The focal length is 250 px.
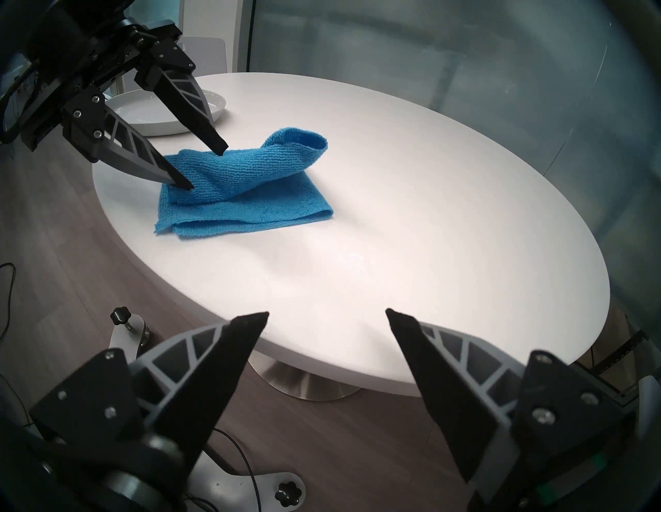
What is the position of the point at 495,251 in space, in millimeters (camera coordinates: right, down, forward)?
(181, 0, 253)

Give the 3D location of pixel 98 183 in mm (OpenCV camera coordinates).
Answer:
(-213, -63, 200)

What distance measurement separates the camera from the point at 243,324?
0.10m

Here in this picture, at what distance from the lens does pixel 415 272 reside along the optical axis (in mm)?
205

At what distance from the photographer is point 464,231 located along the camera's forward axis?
26.7cm

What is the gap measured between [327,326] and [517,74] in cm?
97.9

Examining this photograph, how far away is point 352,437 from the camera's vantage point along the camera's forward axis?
73.0 cm

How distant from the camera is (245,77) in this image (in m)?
0.58

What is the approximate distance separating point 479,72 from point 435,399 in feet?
3.30

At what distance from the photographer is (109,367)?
6.1 centimetres

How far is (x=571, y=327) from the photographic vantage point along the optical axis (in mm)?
193

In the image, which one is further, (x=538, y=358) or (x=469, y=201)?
(x=469, y=201)

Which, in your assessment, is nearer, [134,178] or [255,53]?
[134,178]

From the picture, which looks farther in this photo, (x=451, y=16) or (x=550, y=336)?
(x=451, y=16)

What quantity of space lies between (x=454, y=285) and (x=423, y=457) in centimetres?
85.1

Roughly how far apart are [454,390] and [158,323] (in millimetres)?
1036

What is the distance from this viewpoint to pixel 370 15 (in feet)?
2.56
